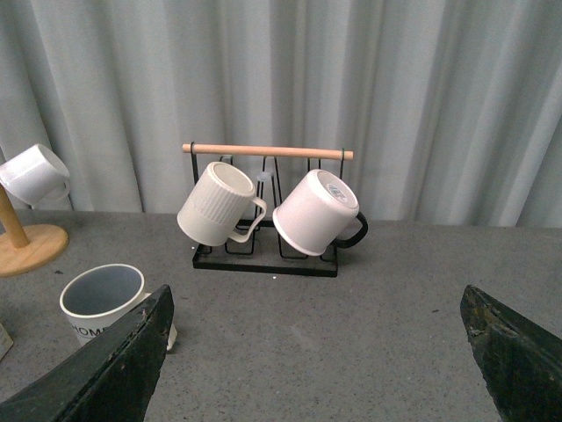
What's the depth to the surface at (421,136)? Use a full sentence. From the lens, the surface at (421,136) is about 24.1 inches away.
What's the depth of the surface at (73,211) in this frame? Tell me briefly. The surface at (73,211) sits 27.7 inches from the camera.
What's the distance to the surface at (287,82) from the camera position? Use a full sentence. The z-distance from the camera to the surface at (287,82) is 23.5 inches.
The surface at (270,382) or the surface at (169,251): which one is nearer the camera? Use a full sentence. For the surface at (270,382) versus the surface at (169,251), closer to the camera is the surface at (270,382).
